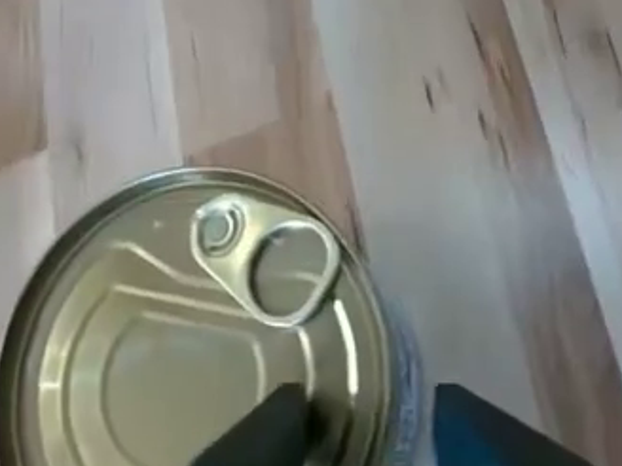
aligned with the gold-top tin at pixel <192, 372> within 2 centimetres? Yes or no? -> No
